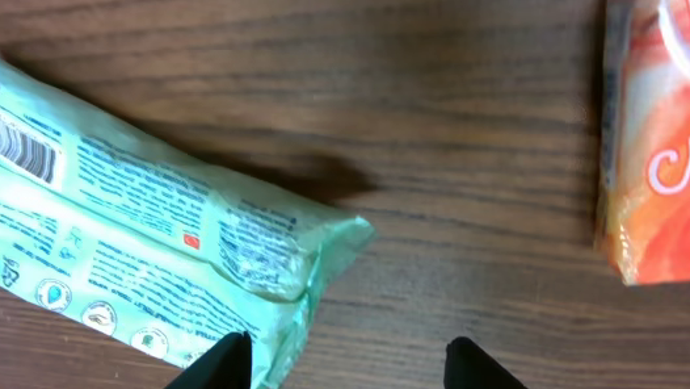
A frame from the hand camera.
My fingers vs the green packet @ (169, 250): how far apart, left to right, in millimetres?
57 left

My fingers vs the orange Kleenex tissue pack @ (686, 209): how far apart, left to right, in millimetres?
80 right

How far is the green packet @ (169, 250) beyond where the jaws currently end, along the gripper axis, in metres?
0.042

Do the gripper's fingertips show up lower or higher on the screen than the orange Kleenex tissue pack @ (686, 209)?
lower

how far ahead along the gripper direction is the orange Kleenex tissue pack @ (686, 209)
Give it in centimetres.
2.0

